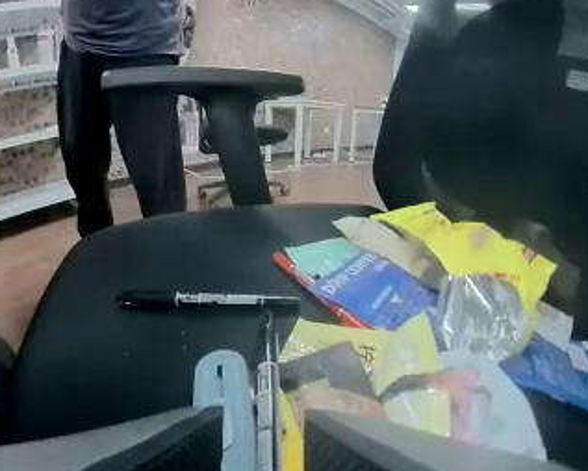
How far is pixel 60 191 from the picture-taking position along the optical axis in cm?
146.7

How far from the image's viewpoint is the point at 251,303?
175 millimetres

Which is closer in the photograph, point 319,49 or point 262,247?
point 262,247

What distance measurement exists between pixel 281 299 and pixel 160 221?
6.64 inches

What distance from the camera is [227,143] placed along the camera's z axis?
334 millimetres

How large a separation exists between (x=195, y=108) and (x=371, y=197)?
1.834 metres

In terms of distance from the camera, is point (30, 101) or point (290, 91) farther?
point (30, 101)

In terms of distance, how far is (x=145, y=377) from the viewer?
127 millimetres

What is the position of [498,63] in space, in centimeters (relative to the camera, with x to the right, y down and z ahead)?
(22.5, -19.2, 25.3)

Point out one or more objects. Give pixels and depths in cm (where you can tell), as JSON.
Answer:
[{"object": "thin pen", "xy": [266, 416]}, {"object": "black marker", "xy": [206, 301], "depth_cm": 17.4}, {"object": "clear wrapper", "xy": [488, 316]}, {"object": "yellow snack packet", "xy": [479, 253]}, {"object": "blue packet", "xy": [373, 290], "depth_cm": 19.2}, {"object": "office chair", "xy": [95, 353], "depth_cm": 13.3}]

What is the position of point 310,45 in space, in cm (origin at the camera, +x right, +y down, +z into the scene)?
(24.7, -244.4, 329.1)

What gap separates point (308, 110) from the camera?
9.866 feet

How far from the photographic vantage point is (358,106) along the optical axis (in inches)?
173.06

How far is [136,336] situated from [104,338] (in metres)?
0.021

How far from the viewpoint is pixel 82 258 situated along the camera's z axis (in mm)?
208

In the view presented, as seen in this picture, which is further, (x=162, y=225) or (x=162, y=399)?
(x=162, y=225)

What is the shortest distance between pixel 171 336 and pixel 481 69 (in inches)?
15.67

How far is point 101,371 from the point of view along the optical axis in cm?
12.4
